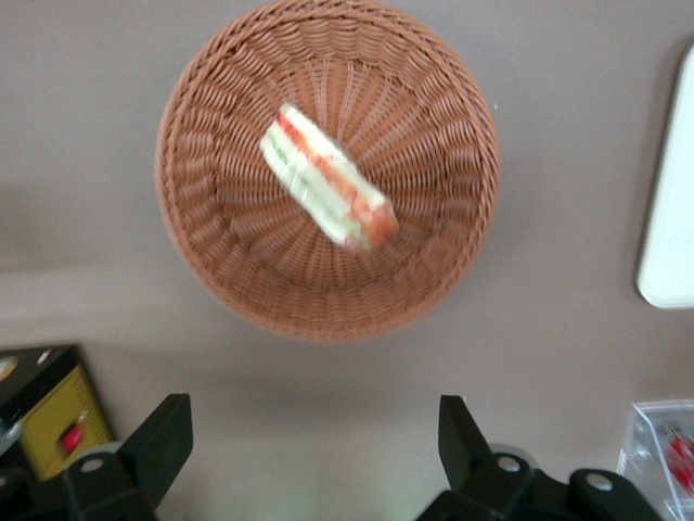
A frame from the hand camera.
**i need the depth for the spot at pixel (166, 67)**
Roughly 0.379 m from the viewpoint.

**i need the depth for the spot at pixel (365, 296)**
Roughly 0.432 m from the viewpoint.

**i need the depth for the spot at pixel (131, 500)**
Roughly 0.085 m from the viewpoint.

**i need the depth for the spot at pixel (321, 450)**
Roughly 0.542 m from the viewpoint.

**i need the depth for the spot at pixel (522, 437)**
Roughly 0.528 m from the viewpoint.

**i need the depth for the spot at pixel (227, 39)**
Roughly 0.322 m from the viewpoint.

